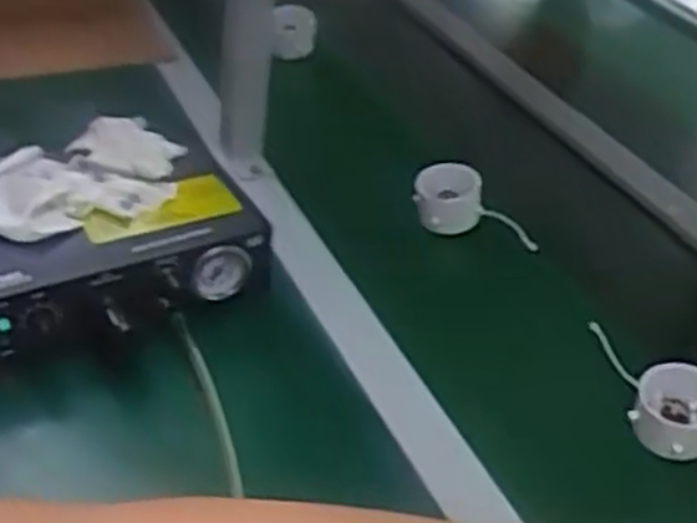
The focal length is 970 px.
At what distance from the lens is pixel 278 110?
111.6 cm

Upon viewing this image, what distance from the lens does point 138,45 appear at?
1.05m

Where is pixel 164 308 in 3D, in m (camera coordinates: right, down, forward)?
(-0.124, 0.031, 0.648)

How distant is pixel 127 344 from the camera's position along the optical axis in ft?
2.01

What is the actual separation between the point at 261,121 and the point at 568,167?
357 millimetres

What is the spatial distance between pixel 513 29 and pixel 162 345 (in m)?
1.53

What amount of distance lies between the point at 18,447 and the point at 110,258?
0.441 feet

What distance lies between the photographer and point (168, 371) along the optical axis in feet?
2.02

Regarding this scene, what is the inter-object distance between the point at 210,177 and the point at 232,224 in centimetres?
5.8

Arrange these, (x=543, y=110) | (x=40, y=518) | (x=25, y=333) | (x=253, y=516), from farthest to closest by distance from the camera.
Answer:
1. (x=543, y=110)
2. (x=25, y=333)
3. (x=253, y=516)
4. (x=40, y=518)

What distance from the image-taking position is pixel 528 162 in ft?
3.54

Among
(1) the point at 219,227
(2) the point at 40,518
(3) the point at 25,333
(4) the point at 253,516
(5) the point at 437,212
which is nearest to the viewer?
(2) the point at 40,518

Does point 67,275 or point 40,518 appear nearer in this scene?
point 40,518

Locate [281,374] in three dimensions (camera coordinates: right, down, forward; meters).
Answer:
(-0.047, 0.079, 0.677)

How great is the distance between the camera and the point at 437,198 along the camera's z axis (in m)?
0.81

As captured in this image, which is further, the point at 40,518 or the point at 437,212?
the point at 437,212

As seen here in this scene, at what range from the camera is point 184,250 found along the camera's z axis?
2.165 ft

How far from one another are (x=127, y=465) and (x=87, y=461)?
26 mm

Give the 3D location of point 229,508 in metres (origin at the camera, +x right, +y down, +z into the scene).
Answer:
(-0.059, 0.122, 0.476)

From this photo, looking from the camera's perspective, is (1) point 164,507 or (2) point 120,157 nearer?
(1) point 164,507

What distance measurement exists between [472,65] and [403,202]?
360mm

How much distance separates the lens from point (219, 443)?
614mm

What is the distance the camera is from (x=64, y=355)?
2.009 feet
